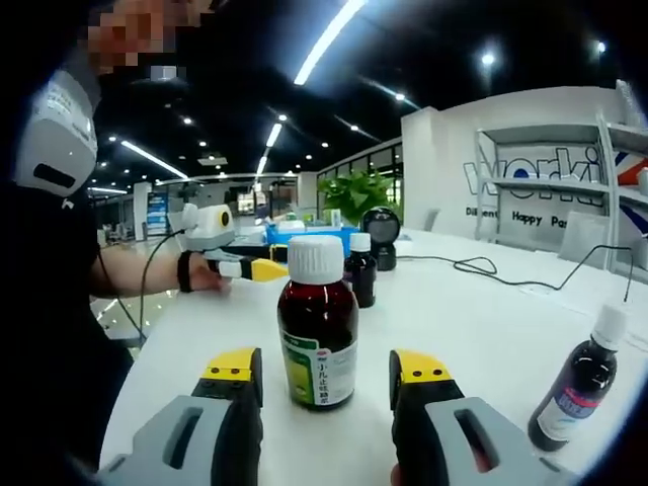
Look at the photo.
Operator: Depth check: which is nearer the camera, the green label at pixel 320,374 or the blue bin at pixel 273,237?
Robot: the green label
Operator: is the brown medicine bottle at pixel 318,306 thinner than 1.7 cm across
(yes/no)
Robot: no
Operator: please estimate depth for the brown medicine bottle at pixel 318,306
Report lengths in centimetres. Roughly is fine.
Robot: 10 cm
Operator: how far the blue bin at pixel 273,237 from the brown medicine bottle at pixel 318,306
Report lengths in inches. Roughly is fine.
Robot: 18 in
